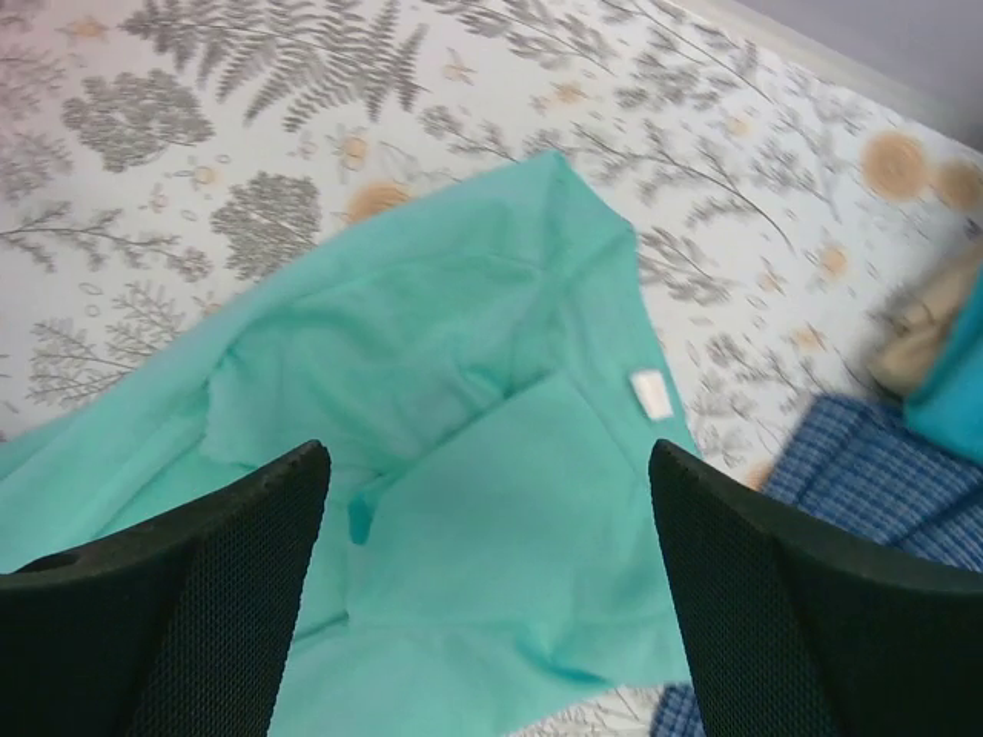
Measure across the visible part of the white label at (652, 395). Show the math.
Actual size: about 2.7 cm
Endpoints: (644, 371), (660, 417)
Apparent size = sqrt((660 - 644)^2 + (417 - 371)^2) = 49 px
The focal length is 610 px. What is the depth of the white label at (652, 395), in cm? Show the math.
Depth = focal length * actual size / apparent size = 610 * 2.7 / 49 = 33.6 cm
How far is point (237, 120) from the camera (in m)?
0.317
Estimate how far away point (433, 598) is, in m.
0.319
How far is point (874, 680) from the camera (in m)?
0.062
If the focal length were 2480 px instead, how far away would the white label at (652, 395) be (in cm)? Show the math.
Depth = focal length * actual size / apparent size = 2480 * 2.7 / 49 = 136.7 cm
